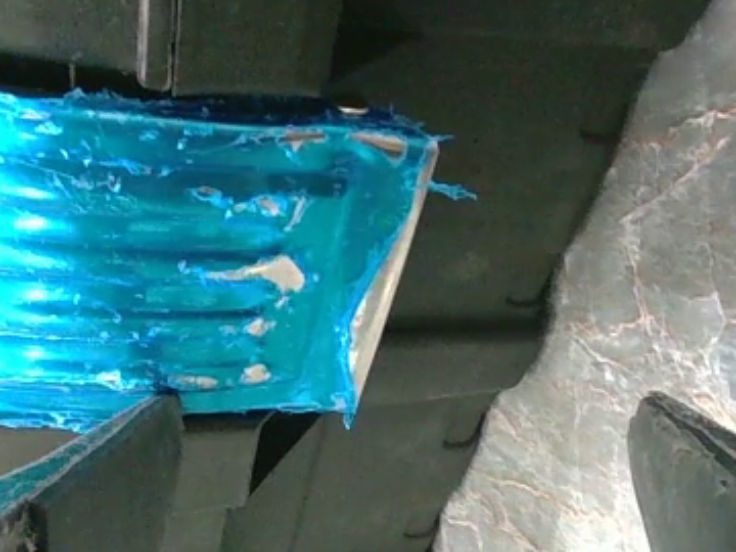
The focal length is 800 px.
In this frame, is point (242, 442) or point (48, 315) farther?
point (242, 442)

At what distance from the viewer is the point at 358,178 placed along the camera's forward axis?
0.409ft

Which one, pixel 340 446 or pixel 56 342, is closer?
pixel 56 342

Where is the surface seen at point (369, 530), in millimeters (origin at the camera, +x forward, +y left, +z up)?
(264, 0, -85)

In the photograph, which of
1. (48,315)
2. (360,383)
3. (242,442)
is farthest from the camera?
(242,442)

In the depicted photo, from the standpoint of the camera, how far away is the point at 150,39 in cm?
10.8

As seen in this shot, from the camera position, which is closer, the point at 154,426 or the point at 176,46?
the point at 176,46

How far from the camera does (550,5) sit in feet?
0.485

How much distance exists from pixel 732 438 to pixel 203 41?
0.093 m

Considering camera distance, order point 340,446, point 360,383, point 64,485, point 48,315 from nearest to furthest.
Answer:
point 64,485 → point 48,315 → point 360,383 → point 340,446

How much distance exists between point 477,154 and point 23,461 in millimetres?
114

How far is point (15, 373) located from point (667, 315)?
0.420ft

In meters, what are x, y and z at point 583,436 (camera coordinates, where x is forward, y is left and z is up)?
(0.200, -0.055, -0.041)

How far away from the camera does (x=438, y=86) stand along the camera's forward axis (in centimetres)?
15.7

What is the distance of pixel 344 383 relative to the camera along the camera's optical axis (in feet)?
0.484

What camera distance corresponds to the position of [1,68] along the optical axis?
109mm

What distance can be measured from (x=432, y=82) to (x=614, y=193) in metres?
0.060

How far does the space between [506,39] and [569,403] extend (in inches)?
3.86

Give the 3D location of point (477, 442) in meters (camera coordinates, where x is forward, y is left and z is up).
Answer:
(0.254, -0.035, -0.054)

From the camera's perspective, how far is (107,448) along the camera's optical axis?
118mm

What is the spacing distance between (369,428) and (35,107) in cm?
14.7

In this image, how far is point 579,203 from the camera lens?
0.637ft

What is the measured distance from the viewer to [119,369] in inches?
5.23
